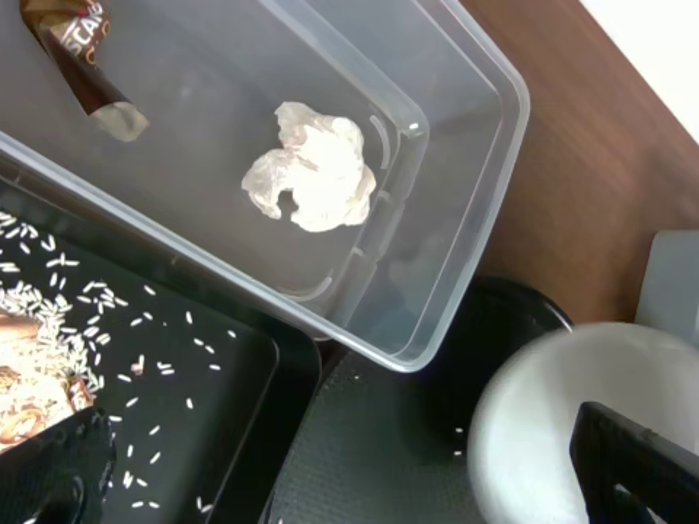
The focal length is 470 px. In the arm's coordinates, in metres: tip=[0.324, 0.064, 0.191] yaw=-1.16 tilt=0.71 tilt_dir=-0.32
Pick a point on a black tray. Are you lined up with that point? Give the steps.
Black tray: at (223, 441)
Where the gripper would land, going straight down: (169, 334)
Gap right in the image ≈ 0.033 m
Gap up in the image ≈ -0.066 m
Image right, in the arm's axes = (cos(yaw), sin(yaw)) = (cos(-1.16), sin(-1.16)) = (0.399, -0.917)
Image up, in the arm's axes = (-sin(yaw), cos(yaw)) = (0.917, 0.399)
Move = gap right * image right + gap up * image up = 0.033 * (0.399, -0.917) + (-0.066) * (0.917, 0.399) = (-0.047, -0.057) m
Goal = tip + move = (0.324, 0.064) + (-0.047, -0.057) = (0.277, 0.007) m
Length of the move = sqrt((-0.047)^2 + (-0.057)^2) = 0.074 m
Lined up (within 0.02 m)? 0.074 >= 0.02, so no
